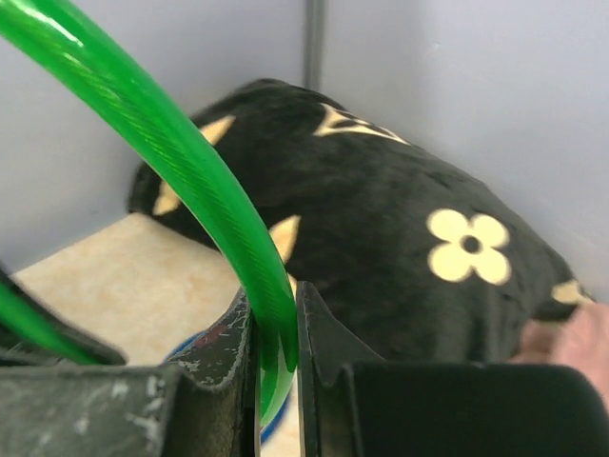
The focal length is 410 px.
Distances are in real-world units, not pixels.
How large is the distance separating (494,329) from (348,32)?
593mm

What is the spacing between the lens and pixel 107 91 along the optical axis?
0.235 ft

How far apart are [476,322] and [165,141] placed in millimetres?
428

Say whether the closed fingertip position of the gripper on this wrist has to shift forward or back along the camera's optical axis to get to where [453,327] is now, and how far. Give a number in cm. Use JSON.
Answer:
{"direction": "forward", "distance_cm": 28.5}

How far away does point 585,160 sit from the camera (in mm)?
563

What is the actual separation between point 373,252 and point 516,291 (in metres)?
0.168

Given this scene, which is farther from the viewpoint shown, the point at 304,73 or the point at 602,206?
the point at 304,73

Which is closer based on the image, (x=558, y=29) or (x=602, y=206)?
(x=558, y=29)

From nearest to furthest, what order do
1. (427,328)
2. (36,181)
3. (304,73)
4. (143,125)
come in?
(143,125) → (427,328) → (36,181) → (304,73)

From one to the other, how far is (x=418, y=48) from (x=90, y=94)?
70.1 cm

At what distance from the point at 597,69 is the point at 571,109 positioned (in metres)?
0.057

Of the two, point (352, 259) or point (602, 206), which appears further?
point (602, 206)

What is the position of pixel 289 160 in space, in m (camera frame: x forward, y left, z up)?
(0.546, 0.020, 0.090)

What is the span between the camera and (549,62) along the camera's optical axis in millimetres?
539

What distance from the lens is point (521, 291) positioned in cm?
47.6

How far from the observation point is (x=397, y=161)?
528 mm

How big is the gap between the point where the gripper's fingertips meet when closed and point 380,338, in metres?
0.341

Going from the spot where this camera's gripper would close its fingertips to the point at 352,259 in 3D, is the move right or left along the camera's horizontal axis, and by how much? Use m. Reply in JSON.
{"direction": "right", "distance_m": 0.062}

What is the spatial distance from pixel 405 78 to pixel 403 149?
237 millimetres

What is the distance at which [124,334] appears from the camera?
1.935ft

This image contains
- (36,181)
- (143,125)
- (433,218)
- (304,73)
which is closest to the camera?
(143,125)

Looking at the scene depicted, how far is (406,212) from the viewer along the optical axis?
1.572 ft

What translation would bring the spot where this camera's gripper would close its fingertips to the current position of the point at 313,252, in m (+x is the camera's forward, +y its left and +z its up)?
(0.355, -0.017, -0.008)

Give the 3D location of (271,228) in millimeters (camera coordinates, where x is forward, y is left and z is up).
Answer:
(539, 43, 1)

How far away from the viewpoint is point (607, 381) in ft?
1.573

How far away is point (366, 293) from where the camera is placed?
18.39 inches

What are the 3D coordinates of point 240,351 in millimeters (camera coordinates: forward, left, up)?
(84, 13, -25)
